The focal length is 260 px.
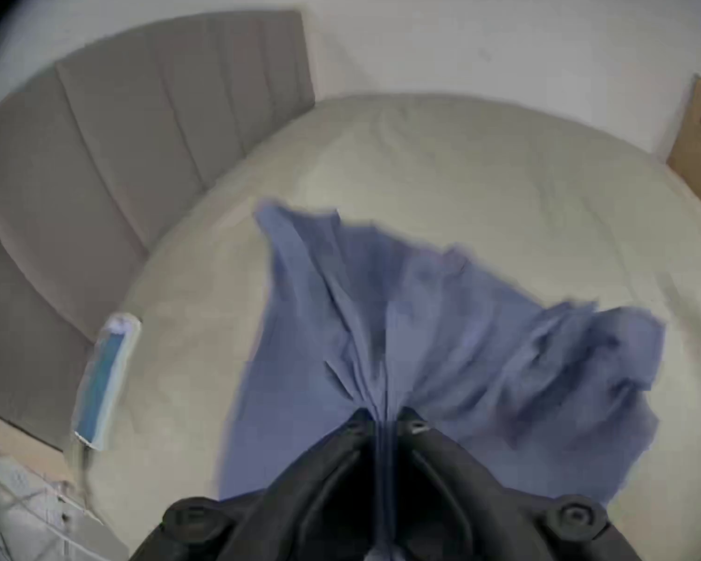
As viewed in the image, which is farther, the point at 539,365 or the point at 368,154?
the point at 368,154

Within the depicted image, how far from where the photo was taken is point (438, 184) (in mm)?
283

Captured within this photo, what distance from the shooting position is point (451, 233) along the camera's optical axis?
0.229 metres

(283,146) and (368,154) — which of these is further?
(283,146)

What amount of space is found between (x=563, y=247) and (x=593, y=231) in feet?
0.220

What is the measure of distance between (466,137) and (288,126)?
383mm

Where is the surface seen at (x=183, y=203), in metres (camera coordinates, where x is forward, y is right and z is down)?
(0.391, -0.288, -0.136)

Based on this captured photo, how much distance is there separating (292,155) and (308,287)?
0.993 feet

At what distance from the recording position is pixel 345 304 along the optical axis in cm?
17.6

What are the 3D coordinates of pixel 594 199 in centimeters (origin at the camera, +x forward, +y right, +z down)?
(24.1, 31.6, -11.8)

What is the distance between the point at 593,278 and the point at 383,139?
1.162 ft

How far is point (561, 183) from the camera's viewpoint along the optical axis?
266mm

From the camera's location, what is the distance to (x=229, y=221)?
1.013 feet

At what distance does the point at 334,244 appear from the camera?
215 millimetres

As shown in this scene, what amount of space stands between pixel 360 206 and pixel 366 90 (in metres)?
0.690

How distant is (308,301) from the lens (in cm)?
19.0

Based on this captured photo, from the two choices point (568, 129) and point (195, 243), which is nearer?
point (195, 243)

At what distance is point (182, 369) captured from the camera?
192 mm

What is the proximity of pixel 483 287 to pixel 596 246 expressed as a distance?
16.1 cm

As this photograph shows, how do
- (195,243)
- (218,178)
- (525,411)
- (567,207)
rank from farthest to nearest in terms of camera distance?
(218,178) > (195,243) > (567,207) > (525,411)

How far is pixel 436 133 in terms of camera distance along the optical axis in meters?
0.387

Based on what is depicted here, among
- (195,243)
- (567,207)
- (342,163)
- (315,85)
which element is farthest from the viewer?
(315,85)

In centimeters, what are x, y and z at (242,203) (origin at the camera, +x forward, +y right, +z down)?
(33.1, -14.6, -10.4)
